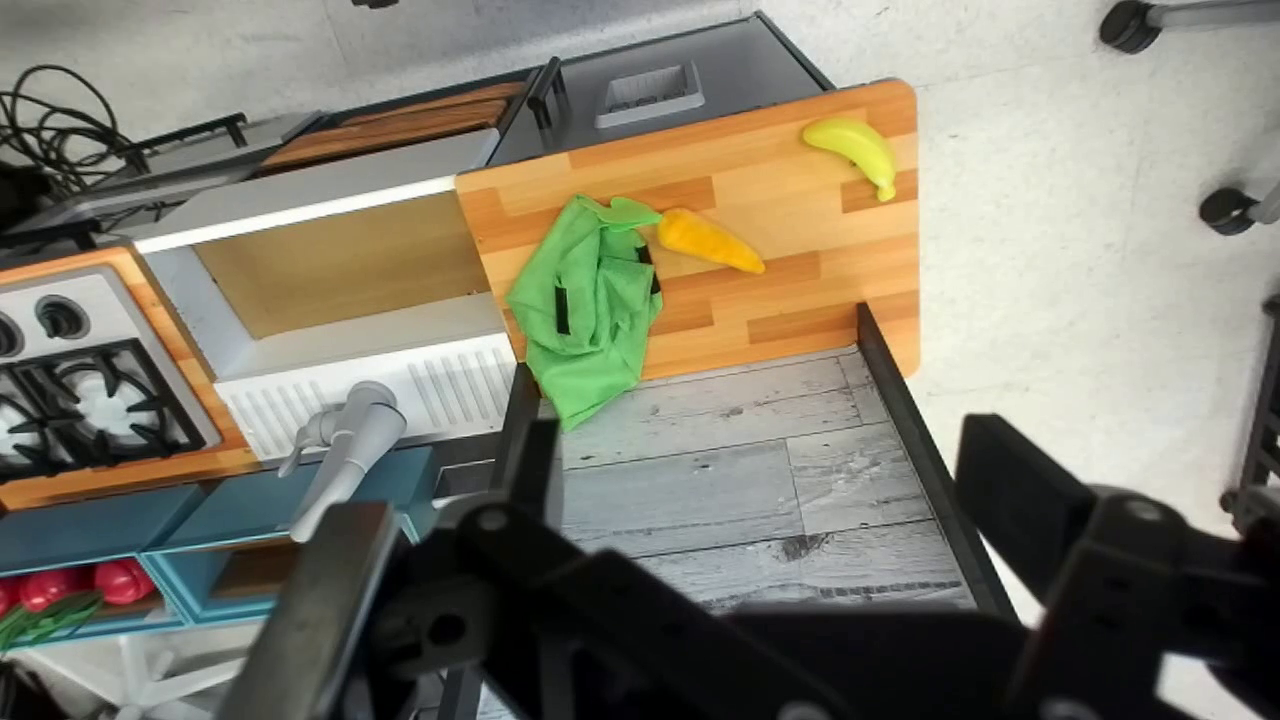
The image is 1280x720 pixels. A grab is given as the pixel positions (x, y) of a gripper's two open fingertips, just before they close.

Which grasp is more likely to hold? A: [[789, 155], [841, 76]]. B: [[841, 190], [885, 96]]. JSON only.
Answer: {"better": "B", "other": "slips"}

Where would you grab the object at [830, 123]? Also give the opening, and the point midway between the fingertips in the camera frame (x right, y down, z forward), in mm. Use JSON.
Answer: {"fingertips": [[840, 171], [885, 119]], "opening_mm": 52, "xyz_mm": [184, -177, 604]}

